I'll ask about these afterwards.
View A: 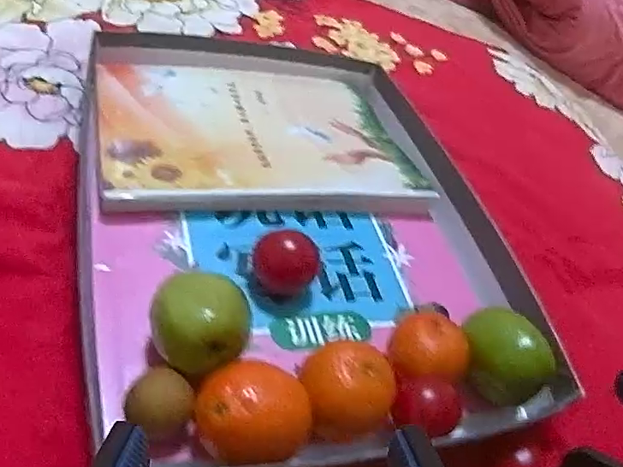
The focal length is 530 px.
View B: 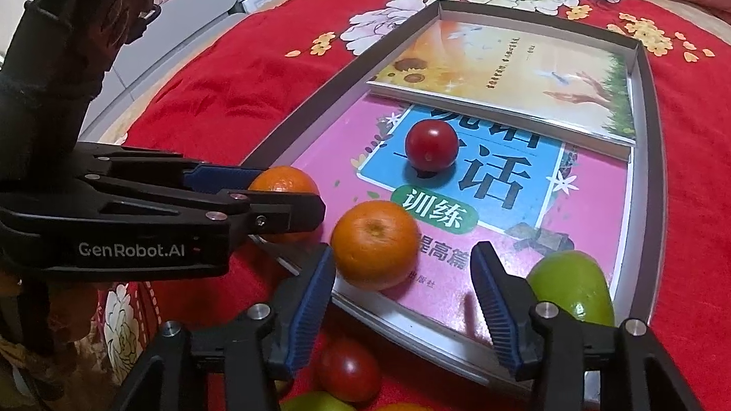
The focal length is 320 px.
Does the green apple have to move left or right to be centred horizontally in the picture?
left
